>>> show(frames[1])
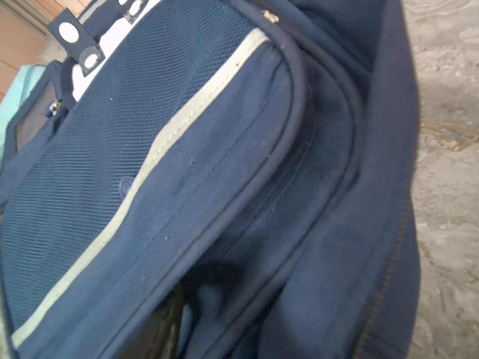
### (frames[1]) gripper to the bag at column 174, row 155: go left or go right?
left

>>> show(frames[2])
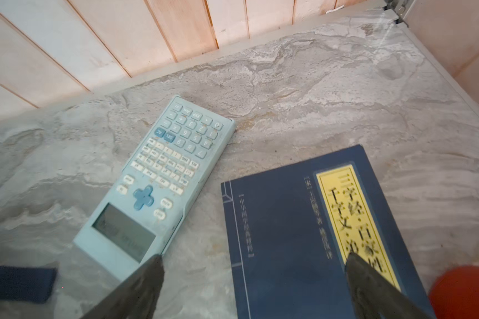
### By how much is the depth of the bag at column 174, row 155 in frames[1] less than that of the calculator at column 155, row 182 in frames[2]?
8.2 cm

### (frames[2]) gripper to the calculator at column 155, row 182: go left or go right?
left

